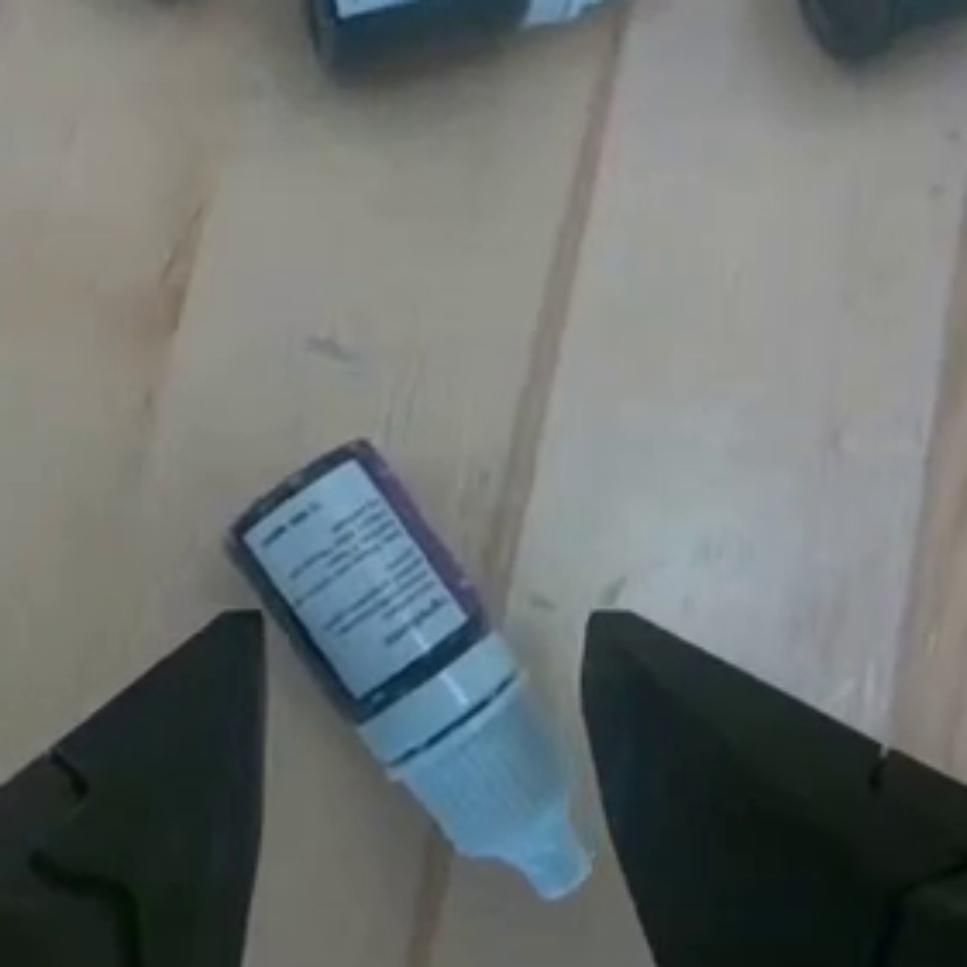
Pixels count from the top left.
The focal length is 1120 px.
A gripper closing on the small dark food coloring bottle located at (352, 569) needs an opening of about 0.017 metres.
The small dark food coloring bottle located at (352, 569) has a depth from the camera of 0.110 metres.
